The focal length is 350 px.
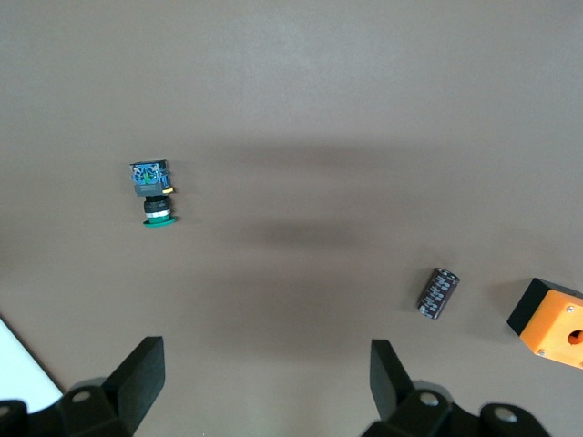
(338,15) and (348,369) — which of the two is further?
(348,369)

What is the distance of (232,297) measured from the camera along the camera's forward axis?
48.8 cm

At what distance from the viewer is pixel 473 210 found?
43.8 cm

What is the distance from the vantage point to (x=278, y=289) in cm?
48.2

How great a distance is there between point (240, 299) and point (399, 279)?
0.219 meters

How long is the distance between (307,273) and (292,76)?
0.246 metres

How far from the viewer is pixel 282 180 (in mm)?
433

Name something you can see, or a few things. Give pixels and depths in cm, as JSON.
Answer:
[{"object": "orange box", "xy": [555, 322], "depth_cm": 41.4}, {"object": "black cylinder", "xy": [437, 291], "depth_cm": 45.0}]

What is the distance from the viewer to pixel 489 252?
0.455 m

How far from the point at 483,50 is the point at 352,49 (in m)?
0.142

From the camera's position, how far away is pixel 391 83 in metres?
0.393

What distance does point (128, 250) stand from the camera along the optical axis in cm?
47.1

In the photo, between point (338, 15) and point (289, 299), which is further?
point (289, 299)

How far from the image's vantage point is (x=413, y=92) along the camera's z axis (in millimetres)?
395

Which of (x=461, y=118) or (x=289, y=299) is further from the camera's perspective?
(x=289, y=299)

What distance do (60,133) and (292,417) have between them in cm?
52.3

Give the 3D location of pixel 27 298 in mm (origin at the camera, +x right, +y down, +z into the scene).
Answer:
(-381, 112, 499)

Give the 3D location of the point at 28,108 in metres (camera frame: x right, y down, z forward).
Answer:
(-0.314, -0.132, 0.414)
